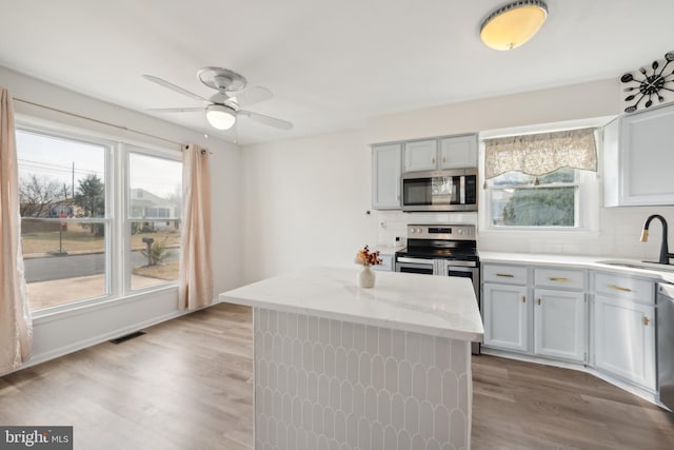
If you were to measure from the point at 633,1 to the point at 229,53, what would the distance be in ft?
8.65

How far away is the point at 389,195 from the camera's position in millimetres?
3338

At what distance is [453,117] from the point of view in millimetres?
3070

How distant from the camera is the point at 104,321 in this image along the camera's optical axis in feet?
9.83

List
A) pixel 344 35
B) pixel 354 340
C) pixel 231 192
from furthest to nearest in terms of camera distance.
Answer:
pixel 231 192 > pixel 344 35 > pixel 354 340

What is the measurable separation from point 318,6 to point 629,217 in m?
3.34

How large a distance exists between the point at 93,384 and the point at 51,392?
0.25 m

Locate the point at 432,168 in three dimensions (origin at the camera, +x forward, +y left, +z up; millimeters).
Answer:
(3109, -1084, 647)

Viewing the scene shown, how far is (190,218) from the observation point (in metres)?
3.75

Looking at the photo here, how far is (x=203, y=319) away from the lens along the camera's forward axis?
3641 millimetres

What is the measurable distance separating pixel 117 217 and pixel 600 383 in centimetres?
497

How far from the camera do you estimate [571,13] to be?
171 cm

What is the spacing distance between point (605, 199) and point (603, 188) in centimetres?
12

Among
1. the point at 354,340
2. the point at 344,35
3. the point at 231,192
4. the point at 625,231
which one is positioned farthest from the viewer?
the point at 231,192

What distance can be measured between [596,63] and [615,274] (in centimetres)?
175

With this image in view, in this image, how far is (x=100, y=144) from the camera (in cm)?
305

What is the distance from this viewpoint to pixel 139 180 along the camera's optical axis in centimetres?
341

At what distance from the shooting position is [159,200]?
3.65 metres

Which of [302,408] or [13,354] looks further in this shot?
[13,354]

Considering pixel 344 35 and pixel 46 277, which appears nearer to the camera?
pixel 344 35

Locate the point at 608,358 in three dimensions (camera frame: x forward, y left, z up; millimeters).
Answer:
(2244, -2225, -1098)

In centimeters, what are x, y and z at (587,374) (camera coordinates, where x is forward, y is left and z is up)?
(234, -214, -128)

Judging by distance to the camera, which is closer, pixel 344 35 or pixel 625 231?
pixel 344 35
